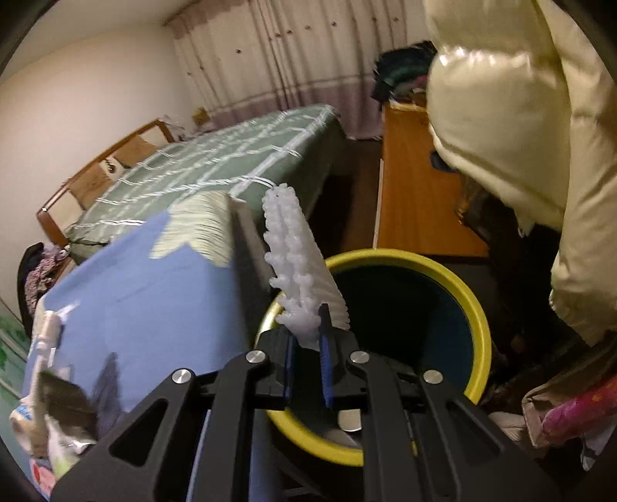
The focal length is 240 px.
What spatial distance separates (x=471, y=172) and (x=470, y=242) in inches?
12.88

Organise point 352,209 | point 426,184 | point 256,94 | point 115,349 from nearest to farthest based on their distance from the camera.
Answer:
point 115,349 → point 426,184 → point 352,209 → point 256,94

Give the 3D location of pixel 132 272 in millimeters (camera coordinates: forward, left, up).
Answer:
(289, 264, -30)

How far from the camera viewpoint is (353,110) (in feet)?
7.292

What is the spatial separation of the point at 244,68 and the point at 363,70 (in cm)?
142.2

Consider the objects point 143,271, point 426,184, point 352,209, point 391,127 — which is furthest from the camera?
point 352,209

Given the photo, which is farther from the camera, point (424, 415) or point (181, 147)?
point (181, 147)

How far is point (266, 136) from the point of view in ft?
4.275

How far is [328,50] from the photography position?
6.038 feet

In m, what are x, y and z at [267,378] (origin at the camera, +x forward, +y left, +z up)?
(0.071, 0.013, -0.042)

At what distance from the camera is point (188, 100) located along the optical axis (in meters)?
2.586

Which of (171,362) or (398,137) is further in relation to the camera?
(398,137)

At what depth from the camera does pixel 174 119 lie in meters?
2.475

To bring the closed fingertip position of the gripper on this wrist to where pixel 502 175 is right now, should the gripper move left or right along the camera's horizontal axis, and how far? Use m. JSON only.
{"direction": "right", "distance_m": 0.137}

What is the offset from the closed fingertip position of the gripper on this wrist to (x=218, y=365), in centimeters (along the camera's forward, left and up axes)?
(4.3, 7.3, -5.7)

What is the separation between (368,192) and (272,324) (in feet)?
5.584

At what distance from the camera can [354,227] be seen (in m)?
1.514

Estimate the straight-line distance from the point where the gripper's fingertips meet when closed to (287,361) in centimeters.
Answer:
5.0

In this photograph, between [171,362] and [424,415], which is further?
[171,362]

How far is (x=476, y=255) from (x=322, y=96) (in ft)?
8.325

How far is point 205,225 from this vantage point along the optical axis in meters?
0.314

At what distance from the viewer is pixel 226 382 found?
0.063 meters

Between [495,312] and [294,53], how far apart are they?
2.863 meters

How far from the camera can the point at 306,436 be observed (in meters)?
0.151

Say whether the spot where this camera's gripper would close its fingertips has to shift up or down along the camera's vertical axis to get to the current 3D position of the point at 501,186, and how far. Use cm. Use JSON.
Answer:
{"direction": "up", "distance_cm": 8.4}

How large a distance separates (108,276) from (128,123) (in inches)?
110.02

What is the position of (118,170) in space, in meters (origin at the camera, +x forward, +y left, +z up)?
(1.816, 1.989, 0.877)
